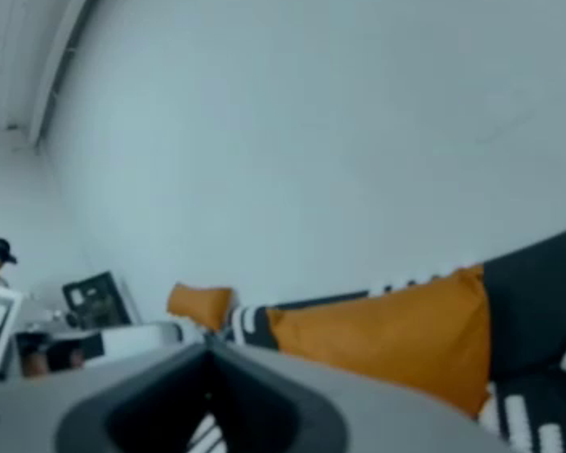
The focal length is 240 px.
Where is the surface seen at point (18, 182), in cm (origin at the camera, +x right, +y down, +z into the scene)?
(-237.8, -43.0, 134.2)

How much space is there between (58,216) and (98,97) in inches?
50.85

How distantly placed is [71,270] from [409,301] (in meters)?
2.32

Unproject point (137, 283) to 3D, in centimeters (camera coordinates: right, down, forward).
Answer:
(-87.0, 36.2, 126.9)

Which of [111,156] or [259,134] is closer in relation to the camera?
[259,134]

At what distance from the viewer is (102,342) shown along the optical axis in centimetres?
12.4

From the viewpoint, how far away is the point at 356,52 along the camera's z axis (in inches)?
23.09

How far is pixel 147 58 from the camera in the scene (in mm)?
866

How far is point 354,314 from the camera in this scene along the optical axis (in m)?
0.55

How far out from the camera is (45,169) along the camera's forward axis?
62.30 inches

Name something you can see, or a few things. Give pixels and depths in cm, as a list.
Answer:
- cushion [394,338]: 47.2 cm

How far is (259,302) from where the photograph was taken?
907 mm

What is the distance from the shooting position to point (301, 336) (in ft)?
1.81

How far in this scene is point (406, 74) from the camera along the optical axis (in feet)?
1.83

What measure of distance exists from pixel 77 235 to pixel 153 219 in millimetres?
1253

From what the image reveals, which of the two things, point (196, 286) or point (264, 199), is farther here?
point (196, 286)

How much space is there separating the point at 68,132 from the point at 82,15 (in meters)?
0.92

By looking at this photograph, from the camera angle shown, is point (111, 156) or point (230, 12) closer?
point (230, 12)
